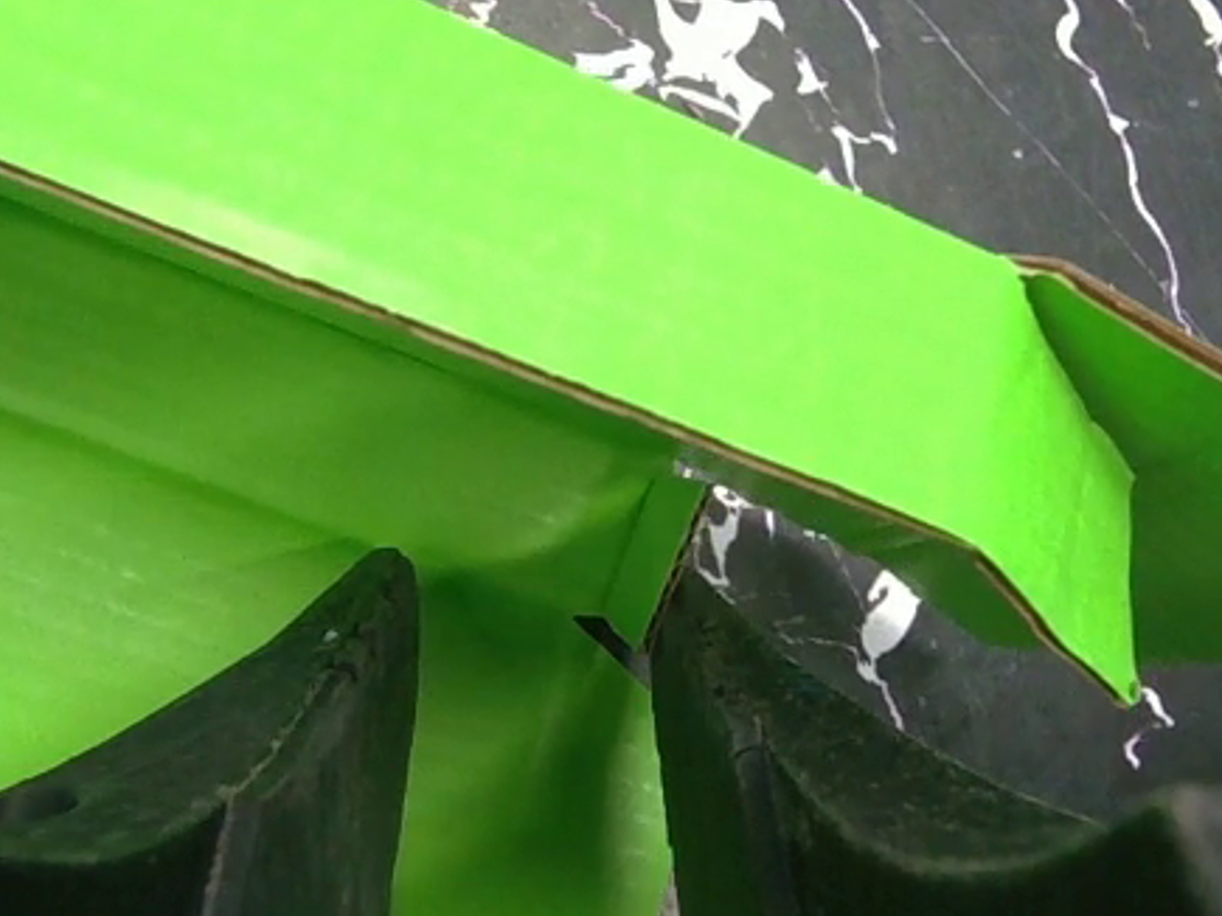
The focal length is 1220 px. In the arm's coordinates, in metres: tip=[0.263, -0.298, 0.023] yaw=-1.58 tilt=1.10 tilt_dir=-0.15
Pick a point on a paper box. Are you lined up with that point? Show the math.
Paper box: pixel (448, 293)
Where the gripper would land, going straight down: (526, 589)
Offset right in the picture ≈ -0.025 m
Offset up in the picture ≈ 0.011 m
Picture right, in the arm's axes = (cos(yaw), sin(yaw)) = (cos(-1.58), sin(-1.58)) = (-0.009, -1.000)
Picture up, in the arm's axes = (-sin(yaw), cos(yaw)) = (1.000, -0.009)
Move = offset right · picture right + offset up · picture up = -0.025 · (-0.009, -1.000) + 0.011 · (1.000, -0.009) = (0.011, 0.025) m
Goal = tip + move = (0.263, -0.298) + (0.011, 0.025) = (0.274, -0.273) m
Distance to move = √(0.011² + 0.025²) = 0.027 m
Lined up (within 0.02 m)? 0.027 ≥ 0.02, so no
